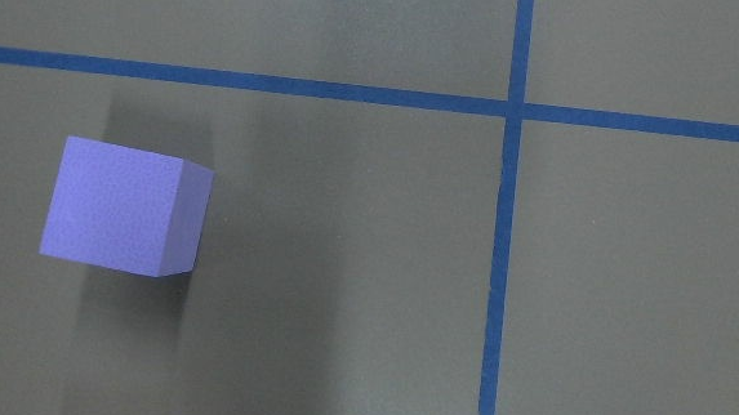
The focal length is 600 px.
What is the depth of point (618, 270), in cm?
35.3
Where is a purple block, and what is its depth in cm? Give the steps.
Location: (128, 206)
Edge pixels: (52, 193), (201, 225)
Size in pixels = √((201 - 52)² + (225 - 193)²) = 152 px
Real size ≈ 7.9 cm
Distance = focal length · real size / size in pixels = 600 · 7.9 / 152 = 31.2 cm
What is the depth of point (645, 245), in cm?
35.4
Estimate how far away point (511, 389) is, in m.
0.35
